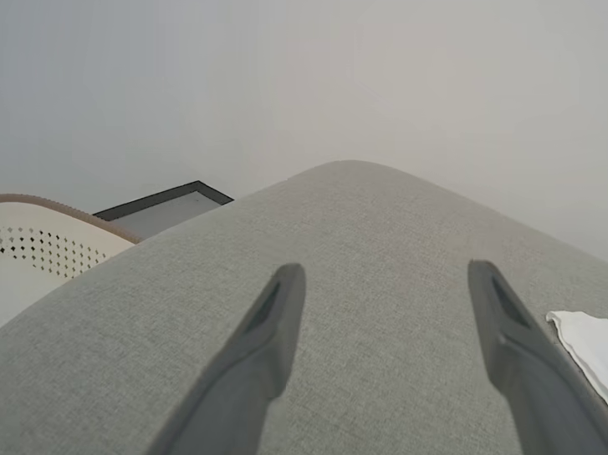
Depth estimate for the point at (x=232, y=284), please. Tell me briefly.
Roughly 29.0 cm from the viewpoint.
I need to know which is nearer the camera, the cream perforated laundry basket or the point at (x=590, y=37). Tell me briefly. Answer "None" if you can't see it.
The point at (x=590, y=37), I think.
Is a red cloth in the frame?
No
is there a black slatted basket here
No
